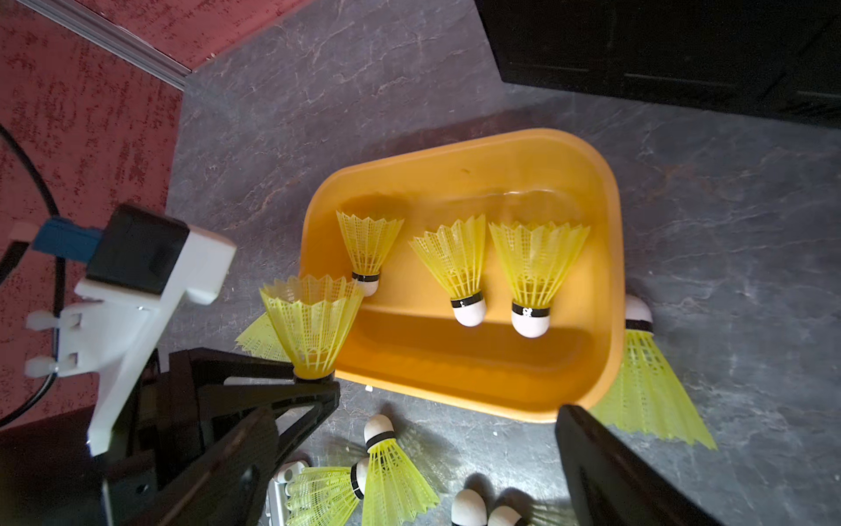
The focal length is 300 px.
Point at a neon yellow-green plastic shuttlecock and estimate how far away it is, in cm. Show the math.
Pixel: (311, 307)
Endpoints: (278, 338), (361, 301)
Size in pixels = sqrt((361 - 278)**2 + (338 - 301)**2) = 91 px
Actual size ~ 5.4 cm
Distance from the camera = focal length * actual size / size in pixels = 300 * 5.4 / 91 = 17.8 cm
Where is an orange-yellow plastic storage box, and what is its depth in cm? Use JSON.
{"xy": [527, 176], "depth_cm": 22.8}
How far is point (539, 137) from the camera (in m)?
0.182
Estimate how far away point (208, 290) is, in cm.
13.9
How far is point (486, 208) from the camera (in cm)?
25.8
